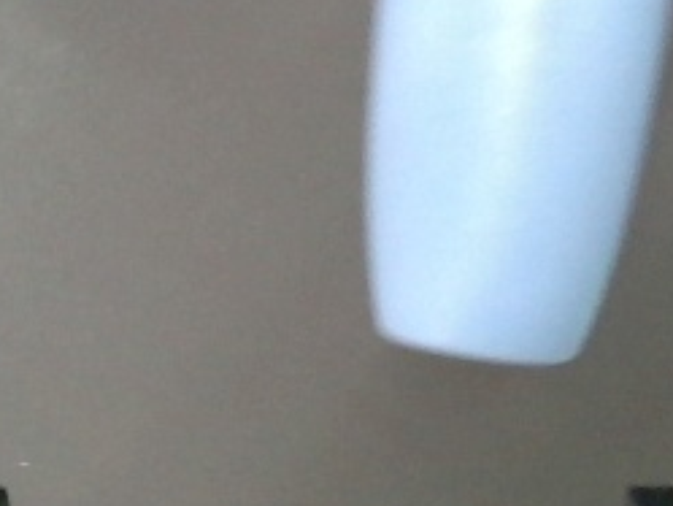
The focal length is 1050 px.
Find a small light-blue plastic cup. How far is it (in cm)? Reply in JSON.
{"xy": [517, 41], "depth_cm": 25.4}
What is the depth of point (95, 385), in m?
0.684
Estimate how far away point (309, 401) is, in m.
0.673
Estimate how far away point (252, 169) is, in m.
0.619
